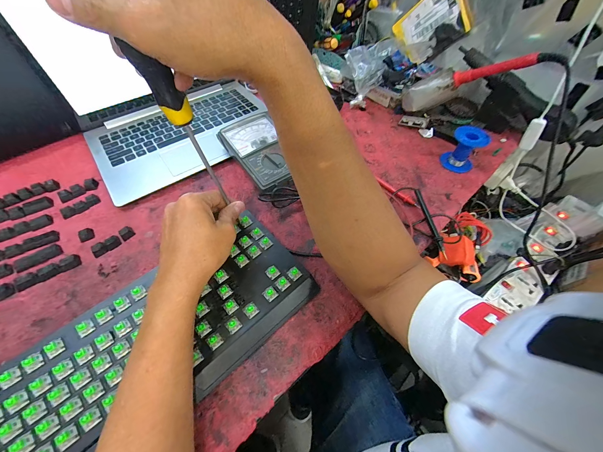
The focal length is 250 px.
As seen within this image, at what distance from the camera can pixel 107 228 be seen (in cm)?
37.8

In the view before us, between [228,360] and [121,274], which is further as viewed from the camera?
[121,274]

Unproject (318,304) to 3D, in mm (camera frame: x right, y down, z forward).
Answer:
(20, 96, 313)

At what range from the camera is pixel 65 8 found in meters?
0.140

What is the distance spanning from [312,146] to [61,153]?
1.773ft

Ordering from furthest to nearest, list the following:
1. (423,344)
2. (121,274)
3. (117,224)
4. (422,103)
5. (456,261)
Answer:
(422,103) > (456,261) > (117,224) > (121,274) > (423,344)

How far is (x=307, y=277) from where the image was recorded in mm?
317

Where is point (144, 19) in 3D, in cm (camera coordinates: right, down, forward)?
(-8.0, -10.6, 13.0)

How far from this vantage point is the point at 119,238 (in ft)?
1.192

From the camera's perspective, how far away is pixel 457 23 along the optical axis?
0.498 metres

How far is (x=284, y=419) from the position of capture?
86.9 cm

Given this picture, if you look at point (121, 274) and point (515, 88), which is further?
point (515, 88)

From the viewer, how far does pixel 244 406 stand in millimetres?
253

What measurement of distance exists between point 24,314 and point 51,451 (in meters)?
0.166

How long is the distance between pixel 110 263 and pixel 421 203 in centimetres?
45.4

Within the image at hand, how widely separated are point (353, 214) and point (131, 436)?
0.236 metres

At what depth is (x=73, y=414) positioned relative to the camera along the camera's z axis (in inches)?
9.04

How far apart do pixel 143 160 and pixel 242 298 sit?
0.328 meters

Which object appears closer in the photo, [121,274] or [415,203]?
[121,274]

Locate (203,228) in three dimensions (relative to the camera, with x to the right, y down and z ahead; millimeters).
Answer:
(-98, 2, 252)

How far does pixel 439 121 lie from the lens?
0.505m

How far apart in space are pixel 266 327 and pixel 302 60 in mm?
257

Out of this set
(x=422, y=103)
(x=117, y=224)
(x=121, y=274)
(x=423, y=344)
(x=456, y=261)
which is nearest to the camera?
(x=423, y=344)
